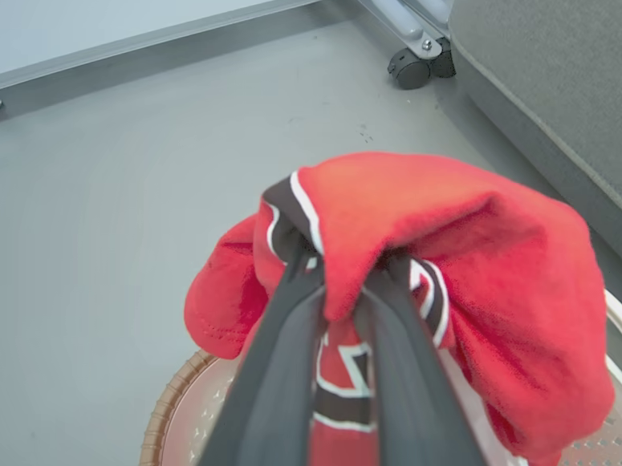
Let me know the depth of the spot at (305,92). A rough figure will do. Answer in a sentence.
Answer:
The camera is separated from the spot at (305,92) by 58 cm.
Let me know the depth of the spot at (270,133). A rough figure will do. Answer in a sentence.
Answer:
The camera is separated from the spot at (270,133) by 54 cm.
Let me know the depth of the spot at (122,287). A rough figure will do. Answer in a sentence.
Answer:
The camera is separated from the spot at (122,287) by 44 cm.
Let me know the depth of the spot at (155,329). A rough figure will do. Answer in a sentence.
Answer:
The camera is separated from the spot at (155,329) by 42 cm.
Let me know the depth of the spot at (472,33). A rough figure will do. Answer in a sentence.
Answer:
The camera is separated from the spot at (472,33) by 43 cm.
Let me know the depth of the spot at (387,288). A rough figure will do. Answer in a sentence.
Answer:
The camera is separated from the spot at (387,288) by 7 cm.
